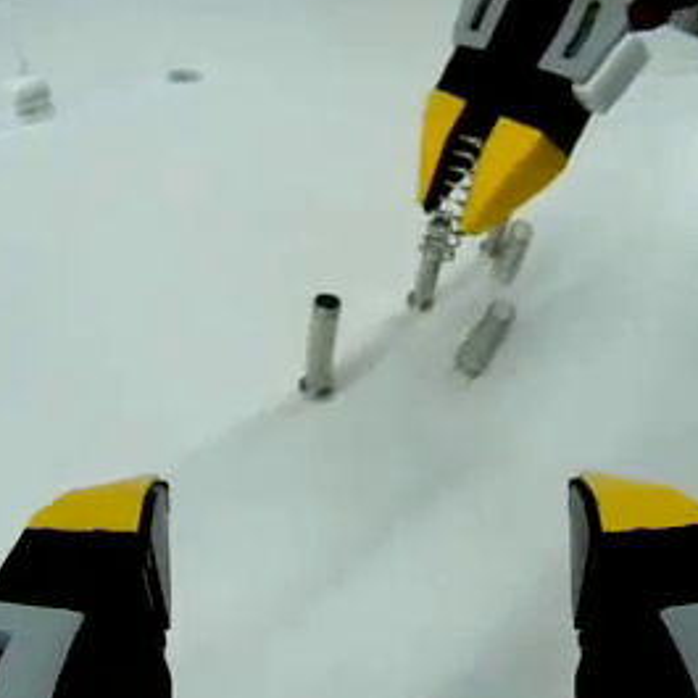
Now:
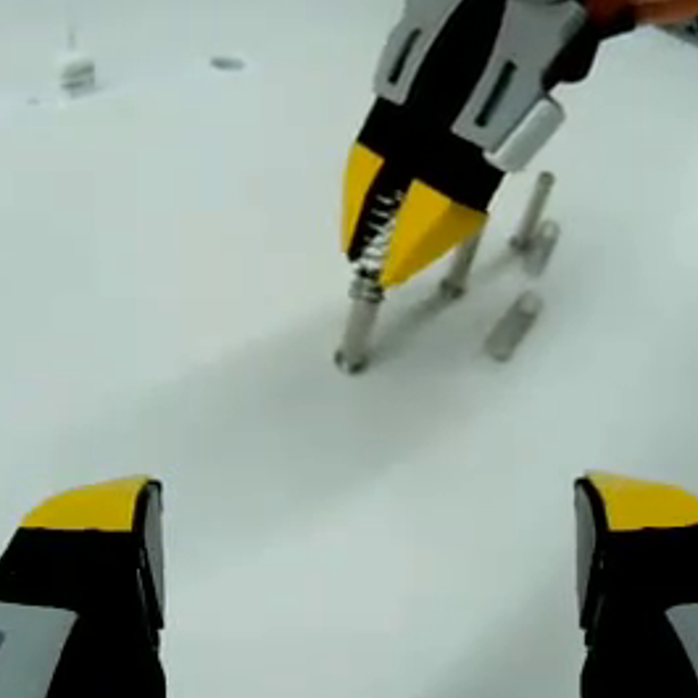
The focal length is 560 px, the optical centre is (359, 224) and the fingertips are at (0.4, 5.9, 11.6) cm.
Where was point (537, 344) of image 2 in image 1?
[515, 351]
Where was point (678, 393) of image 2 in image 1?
[664, 393]
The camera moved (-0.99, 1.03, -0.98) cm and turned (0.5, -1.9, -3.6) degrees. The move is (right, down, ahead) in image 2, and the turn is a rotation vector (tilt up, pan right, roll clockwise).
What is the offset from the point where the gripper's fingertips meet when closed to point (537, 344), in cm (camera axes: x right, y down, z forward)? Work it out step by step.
Same point in image 1: (515, 351)
Lens distortion: small
Without the rotation = (515, 351) rotated by (-0.5, 1.9, 3.6) degrees = (527, 368)
Parallax in y = 368 − 344 = 24 px
Pixels from centre = 368 − 224 = 144 px
Depth = (focal length × move down − pixels from centre × move ahead) / parallax = (560 × 1.03 − 144 × (-0.98)) / 24 = (576.8 − (-141.12)) / 24 = 717.92 / 24 = 29.9 cm
Right of the camera ≈ 10.0 cm
Down from the camera ≈ 6.8 cm
Offset = (right, down, depth) − fingertips = (10.0, 6.8, 29.9) − (0.4, 5.9, 11.6) = (9.6, 0.9, 18.3) cm
Is that point where the fingertips would close? no
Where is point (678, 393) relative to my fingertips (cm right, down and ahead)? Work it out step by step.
Same point in image 1: (664, 393)
Lens distortion: noticeable, but triangulation still works here
Without the rotation = (664, 393) rotated by (-0.5, 1.9, 3.6) degrees = (678, 421)
Parallax in y = 421 − 393 = 28 px
Pixels from centre = 421 − 224 = 197 px
Depth = (focal length × move down − pixels from centre × move ahead) / parallax = (560 × 1.03 − 197 × (-0.98)) / 28 = (576.8 − (-193.06)) / 28 = 769.86 / 28 = 27.5 cm
Right of the camera ≈ 18.4 cm
Down from the camera ≈ 9.8 cm
Offset = (right, down, depth) − fingertips = (18.4, 9.8, 27.5) − (0.4, 5.9, 11.6) = (18.0, 3.9, 15.9) cm
Is that point where the fingertips would close? no
